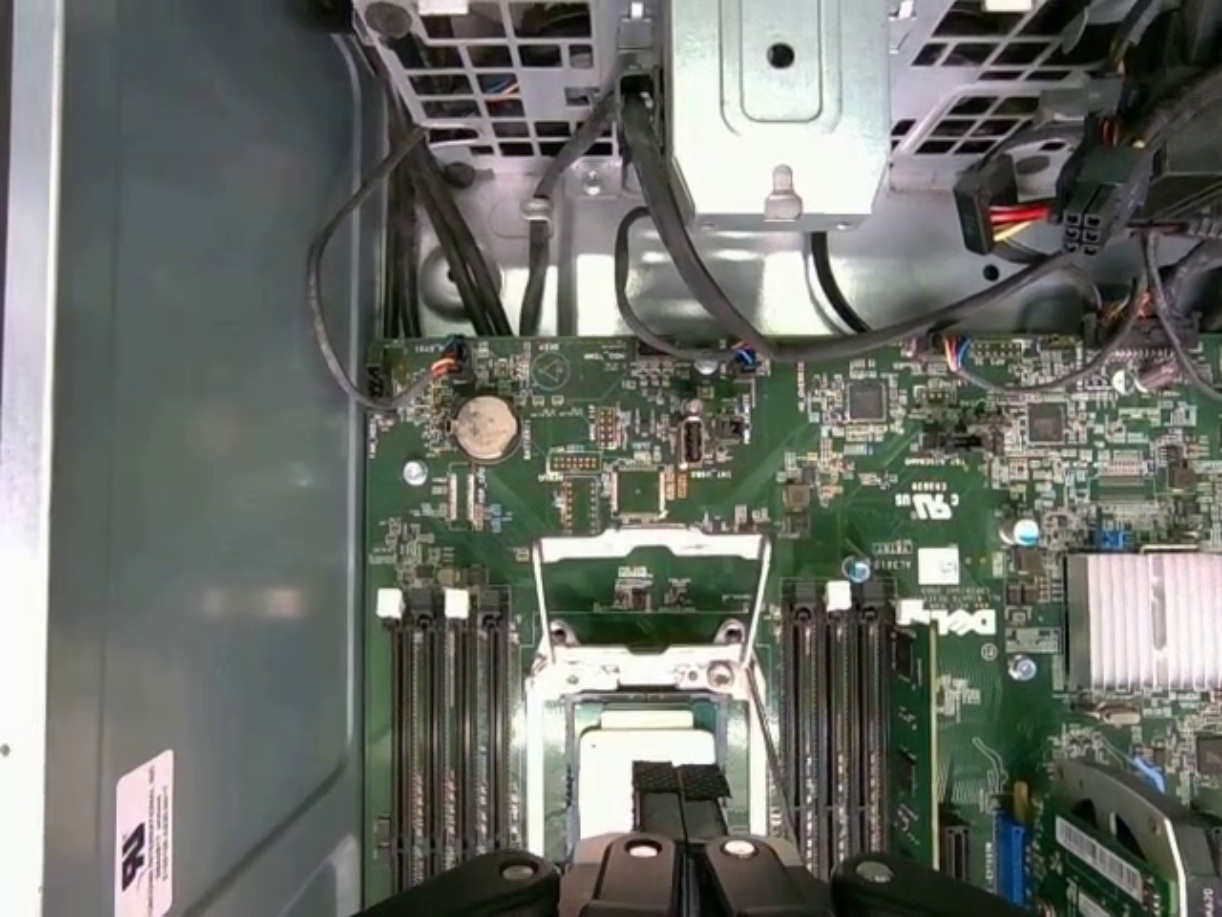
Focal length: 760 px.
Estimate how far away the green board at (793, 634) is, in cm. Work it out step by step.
Physical size ≈ 14.4 cm
Edges: (793, 367), (793, 820)
Apparent size = 820 - 367 = 453 px
Distance from the camera = focal length · physical size / apparent size = 760 · 14.4 / 453 = 24.2 cm
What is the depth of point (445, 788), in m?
0.239
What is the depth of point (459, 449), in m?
0.241
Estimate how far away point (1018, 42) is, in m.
0.190
